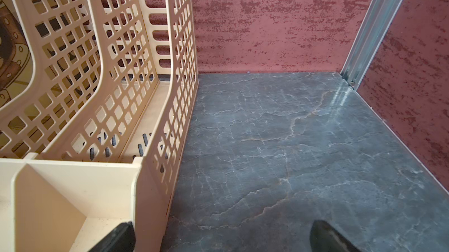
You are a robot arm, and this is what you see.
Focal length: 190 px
My fingers vs the beige slotted file organiser at <36, 207>: how far apart, left to right? Answer in a sentence.
The TCP must translate sideways to align with the beige slotted file organiser at <36, 207>, by 14.1 centimetres to the left.

7.4 centimetres forward along the gripper axis — would that still leave it short of the beige slotted file organiser at <36, 207>? Reply YES or NO.
NO

